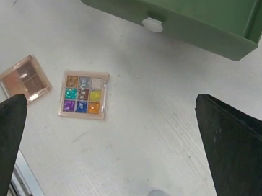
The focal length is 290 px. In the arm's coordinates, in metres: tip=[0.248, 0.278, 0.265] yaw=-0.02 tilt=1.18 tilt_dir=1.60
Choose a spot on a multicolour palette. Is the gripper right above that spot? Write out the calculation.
Multicolour palette: pixel (84, 94)
Spot straight below the gripper: (133, 136)
Offset right in the image ≈ -0.072 m
Offset up in the image ≈ 0.063 m
Image right, in the arm's axes = (cos(yaw), sin(yaw)) = (cos(-0.02), sin(-0.02)) = (1.000, -0.020)
Image up, in the arm's axes = (-sin(yaw), cos(yaw)) = (0.020, 1.000)
Move = offset right × image right + offset up × image up = -0.072 × (1.000, -0.020) + 0.063 × (0.020, 1.000) = (-0.071, 0.064) m
Target = tip + move = (0.248, 0.278) + (-0.071, 0.064) = (0.177, 0.342) m
Distance to move = √((-0.071)² + 0.064²) = 0.096 m
Lined up (within 0.02 m)? 0.096 ≥ 0.02, so no
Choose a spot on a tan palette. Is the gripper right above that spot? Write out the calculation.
Tan palette: pixel (24, 79)
Spot straight below the gripper: (133, 136)
Offset right in the image ≈ -0.170 m
Offset up in the image ≈ 0.089 m
Image right, in the arm's axes = (cos(yaw), sin(yaw)) = (cos(-0.02), sin(-0.02)) = (1.000, -0.020)
Image up, in the arm's axes = (-sin(yaw), cos(yaw)) = (0.020, 1.000)
Move = offset right × image right + offset up × image up = -0.170 × (1.000, -0.020) + 0.089 × (0.020, 1.000) = (-0.168, 0.092) m
Target = tip + move = (0.248, 0.278) + (-0.168, 0.092) = (0.080, 0.370) m
Distance to move = √((-0.168)² + 0.092²) = 0.192 m
Lined up (within 0.02 m)? 0.192 ≥ 0.02, so no
